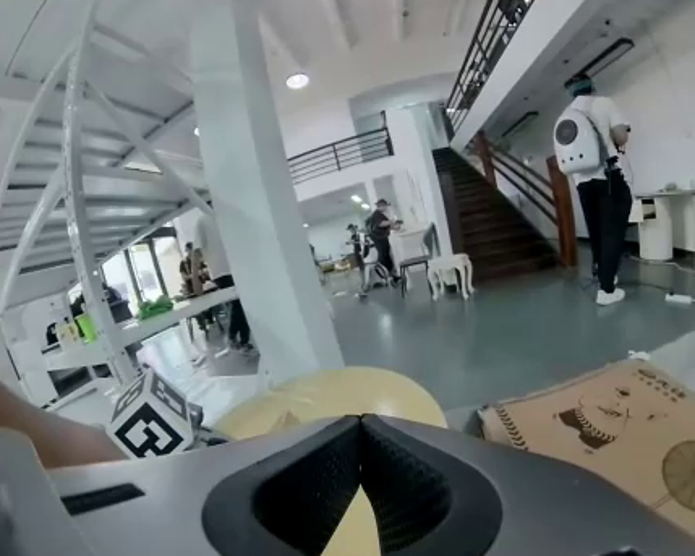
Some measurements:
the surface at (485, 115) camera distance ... 328cm
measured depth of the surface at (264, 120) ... 82cm
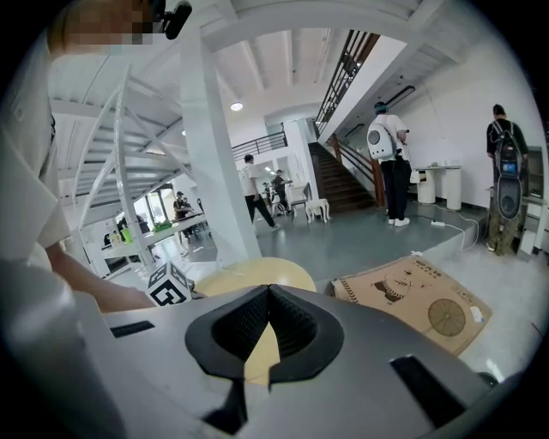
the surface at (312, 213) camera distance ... 267cm
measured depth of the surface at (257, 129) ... 489cm
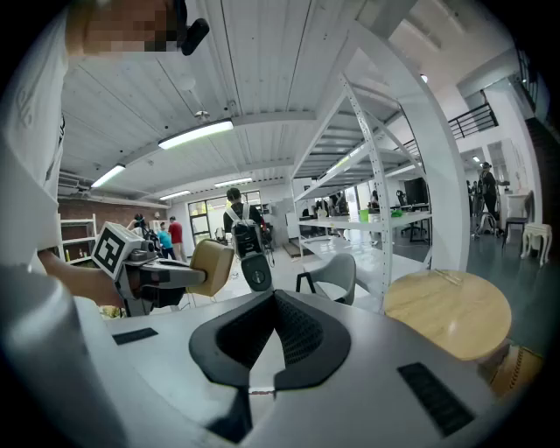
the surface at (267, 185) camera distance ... 463cm
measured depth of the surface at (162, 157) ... 220cm
